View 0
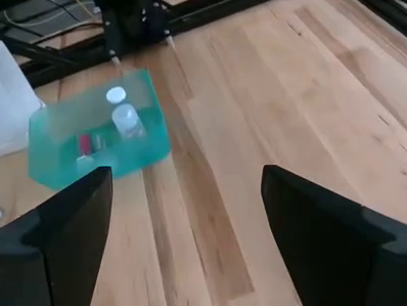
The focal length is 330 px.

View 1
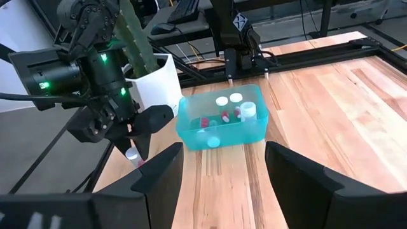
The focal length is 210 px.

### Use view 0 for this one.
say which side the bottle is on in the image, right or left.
left

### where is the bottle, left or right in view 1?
left

